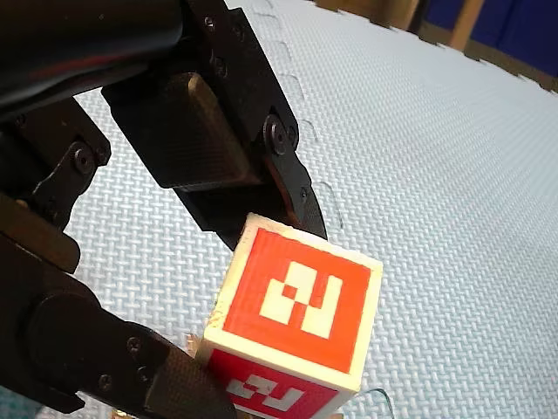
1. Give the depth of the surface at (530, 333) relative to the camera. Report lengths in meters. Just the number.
0.252
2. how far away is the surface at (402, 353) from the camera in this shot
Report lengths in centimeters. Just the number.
22.3
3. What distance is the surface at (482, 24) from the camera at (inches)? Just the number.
89.0
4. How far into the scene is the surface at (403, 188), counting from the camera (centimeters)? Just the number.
30.2
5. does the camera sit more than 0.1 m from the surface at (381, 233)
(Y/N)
Y
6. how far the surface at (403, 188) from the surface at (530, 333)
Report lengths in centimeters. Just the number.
10.5
